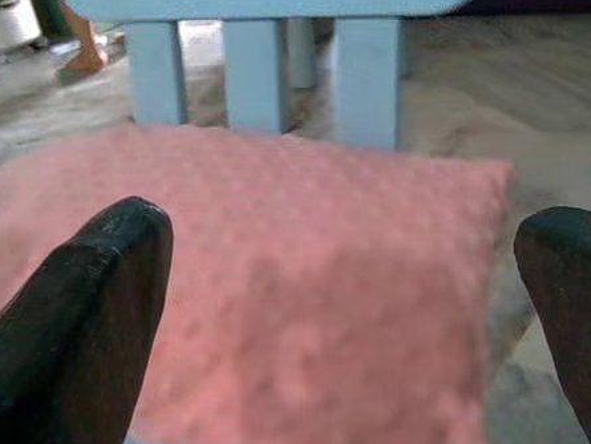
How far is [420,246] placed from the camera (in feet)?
0.850

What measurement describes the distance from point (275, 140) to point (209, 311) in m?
0.152

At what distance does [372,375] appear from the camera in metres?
0.216

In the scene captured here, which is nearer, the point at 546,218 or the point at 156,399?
the point at 546,218

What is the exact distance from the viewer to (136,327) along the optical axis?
3.29 inches

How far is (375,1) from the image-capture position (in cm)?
33.8

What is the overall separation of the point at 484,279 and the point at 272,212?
0.113 meters

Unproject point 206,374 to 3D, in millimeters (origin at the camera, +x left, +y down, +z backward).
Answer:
(37, 64, -232)

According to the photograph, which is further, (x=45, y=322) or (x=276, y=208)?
(x=276, y=208)

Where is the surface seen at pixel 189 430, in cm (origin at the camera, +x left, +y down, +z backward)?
(4.3, 8.4, -22.5)

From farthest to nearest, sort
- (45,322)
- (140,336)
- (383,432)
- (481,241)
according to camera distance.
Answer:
1. (481,241)
2. (383,432)
3. (140,336)
4. (45,322)

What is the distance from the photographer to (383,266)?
0.250 metres

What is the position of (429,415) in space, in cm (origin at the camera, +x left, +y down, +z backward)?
(-5.0, 7.2, -20.5)

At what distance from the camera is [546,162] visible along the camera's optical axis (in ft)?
3.142

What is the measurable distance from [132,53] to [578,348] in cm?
42.1

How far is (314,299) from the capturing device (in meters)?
0.243

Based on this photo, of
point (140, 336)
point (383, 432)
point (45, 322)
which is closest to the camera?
point (45, 322)

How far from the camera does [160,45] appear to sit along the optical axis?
42.1cm

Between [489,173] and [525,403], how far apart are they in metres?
0.407

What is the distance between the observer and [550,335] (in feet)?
0.309

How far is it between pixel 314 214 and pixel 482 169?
0.362ft

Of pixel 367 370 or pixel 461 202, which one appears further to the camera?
pixel 461 202

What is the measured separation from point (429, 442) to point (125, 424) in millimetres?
150
